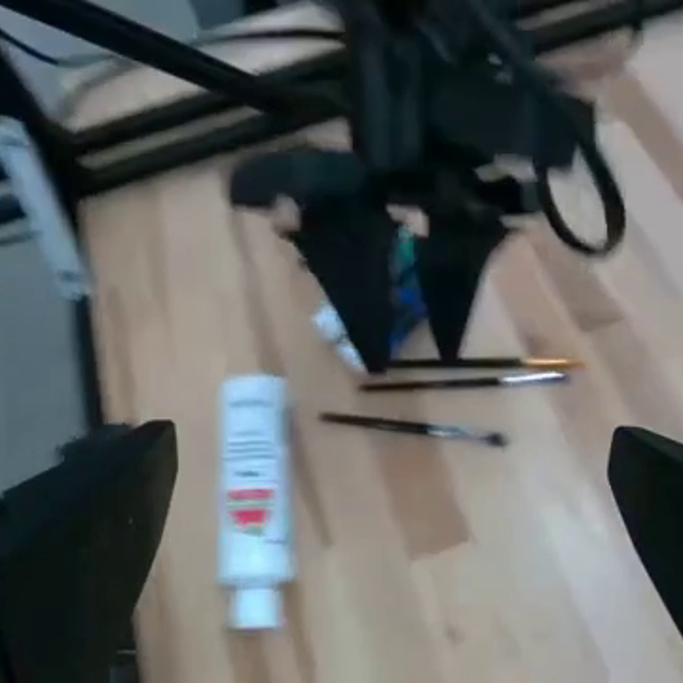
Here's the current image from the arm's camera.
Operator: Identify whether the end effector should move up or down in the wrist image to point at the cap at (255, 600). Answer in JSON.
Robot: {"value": "down"}
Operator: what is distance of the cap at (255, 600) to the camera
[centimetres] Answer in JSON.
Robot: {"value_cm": 37.2}
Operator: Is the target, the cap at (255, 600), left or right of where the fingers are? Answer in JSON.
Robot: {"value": "left"}
